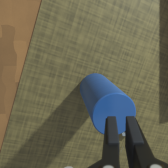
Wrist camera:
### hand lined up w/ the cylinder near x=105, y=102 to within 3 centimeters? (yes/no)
yes

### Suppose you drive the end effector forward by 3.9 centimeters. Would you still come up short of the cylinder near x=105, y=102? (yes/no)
no

